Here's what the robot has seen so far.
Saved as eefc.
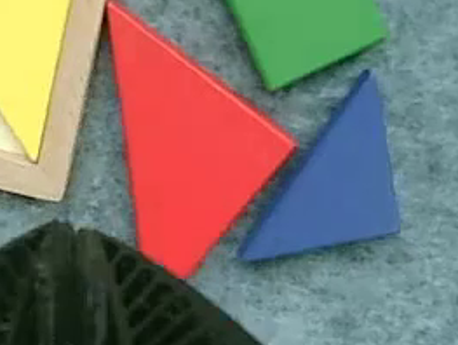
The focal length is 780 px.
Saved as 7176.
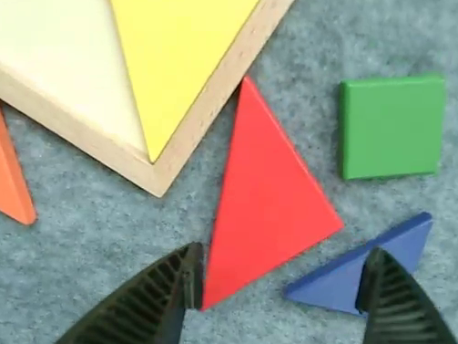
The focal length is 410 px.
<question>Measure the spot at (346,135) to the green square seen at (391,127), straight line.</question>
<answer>Approximately 0.016 m.</answer>
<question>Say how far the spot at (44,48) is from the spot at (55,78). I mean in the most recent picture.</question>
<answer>Approximately 0.011 m.</answer>
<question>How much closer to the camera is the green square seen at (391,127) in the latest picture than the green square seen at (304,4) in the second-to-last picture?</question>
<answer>0.071 m.</answer>
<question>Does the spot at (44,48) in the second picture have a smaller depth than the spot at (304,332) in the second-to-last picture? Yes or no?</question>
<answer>Yes.</answer>
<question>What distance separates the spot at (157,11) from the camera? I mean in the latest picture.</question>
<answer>Approximately 0.137 m.</answer>
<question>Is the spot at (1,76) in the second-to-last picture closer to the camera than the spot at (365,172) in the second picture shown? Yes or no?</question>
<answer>No.</answer>
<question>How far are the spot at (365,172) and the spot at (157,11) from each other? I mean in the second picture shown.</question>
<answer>Approximately 0.091 m.</answer>
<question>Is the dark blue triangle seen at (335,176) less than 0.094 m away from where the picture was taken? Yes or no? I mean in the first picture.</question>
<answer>No.</answer>
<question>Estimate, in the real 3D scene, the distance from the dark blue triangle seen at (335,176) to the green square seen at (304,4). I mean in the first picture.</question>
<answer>Approximately 0.049 m.</answer>
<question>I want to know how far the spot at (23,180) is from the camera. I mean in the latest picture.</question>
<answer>Approximately 0.161 m.</answer>
